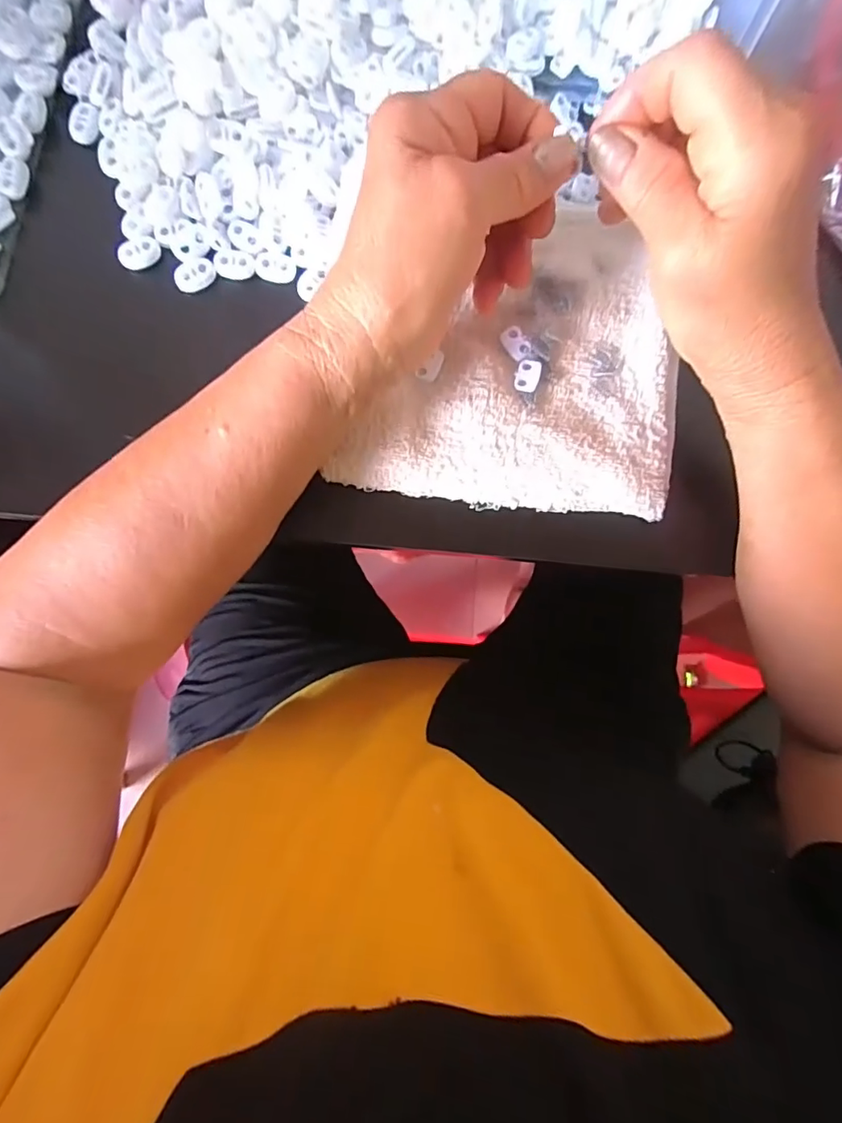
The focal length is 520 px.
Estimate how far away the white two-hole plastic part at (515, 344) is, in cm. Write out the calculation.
Edges: (505, 329), (526, 358)
Actual size ≈ 2.0 cm
Size in pixels = √((526 − 505)² + (358 − 329)²) = 36 px
Depth = focal length × actual size ÷ size in pixels = 520 × 2.0 ÷ 36 = 28.9 cm
